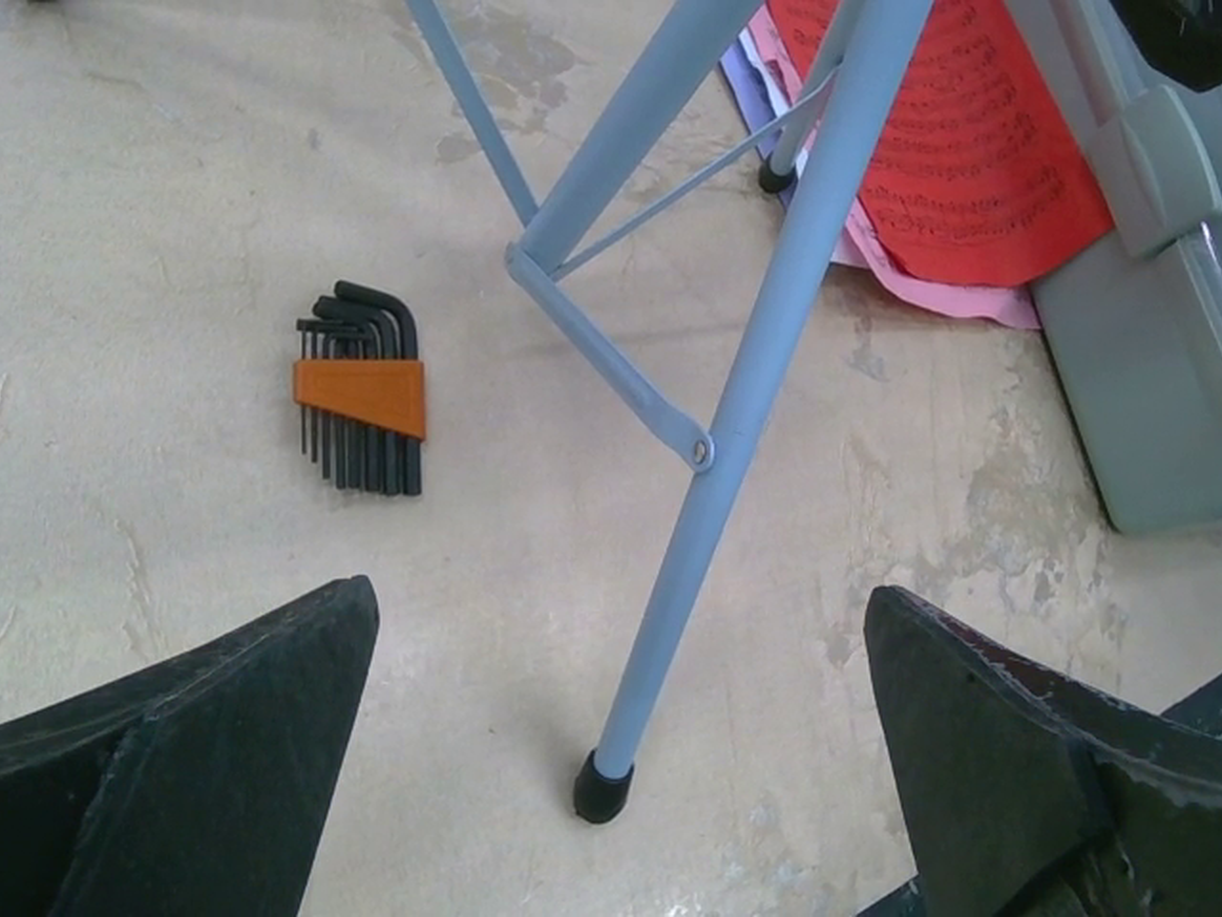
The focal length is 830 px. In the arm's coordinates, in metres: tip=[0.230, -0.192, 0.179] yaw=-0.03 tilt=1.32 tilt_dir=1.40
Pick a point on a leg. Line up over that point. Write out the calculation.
Leg: at (669, 619)
Going straight down, the gripper lands at: (397, 719)
Gap right in the image ≈ 0.058 m
Gap up in the image ≈ 0.023 m
Image right, in the arm's axes = (cos(yaw), sin(yaw)) = (cos(-0.03), sin(-0.03)) = (1.000, -0.030)
Image up, in the arm's axes = (-sin(yaw), cos(yaw)) = (0.030, 1.000)
Move = gap right × image right + gap up × image up = 0.058 × (1.000, -0.030) + 0.023 × (0.030, 1.000) = (0.059, 0.021) m
Goal = tip + move = (0.230, -0.192) + (0.059, 0.021) = (0.289, -0.171) m
Length of the move = √(0.059² + 0.021²) = 0.063 m
Lined up before the move (within 0.02 m)? 0.063 ≥ 0.02, so no
